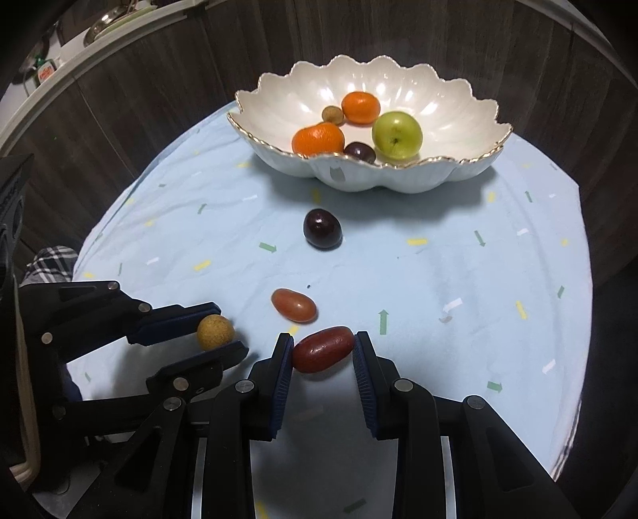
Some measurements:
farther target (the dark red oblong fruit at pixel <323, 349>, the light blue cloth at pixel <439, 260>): The light blue cloth.
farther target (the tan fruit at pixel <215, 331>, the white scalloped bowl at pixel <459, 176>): The white scalloped bowl.
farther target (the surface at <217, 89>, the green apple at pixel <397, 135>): The surface at <217, 89>.
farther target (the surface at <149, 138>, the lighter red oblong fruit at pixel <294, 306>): The surface at <149, 138>.
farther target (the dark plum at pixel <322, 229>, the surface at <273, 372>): The dark plum at pixel <322, 229>.
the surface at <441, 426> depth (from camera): 0.062 meters.
